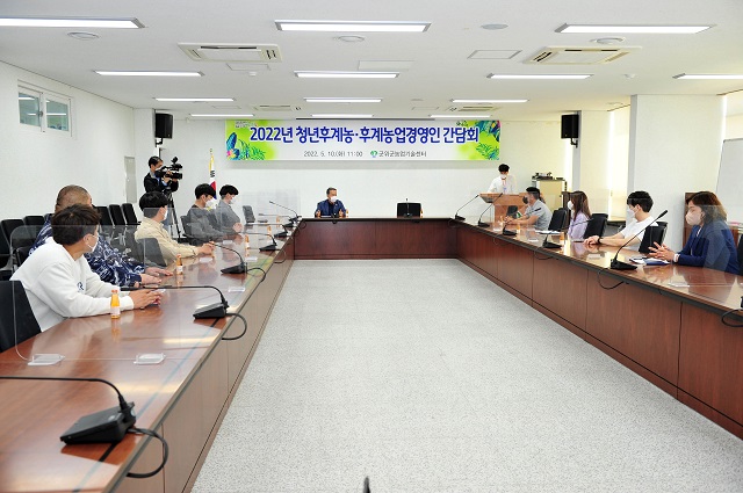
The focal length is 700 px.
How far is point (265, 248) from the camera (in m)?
7.00
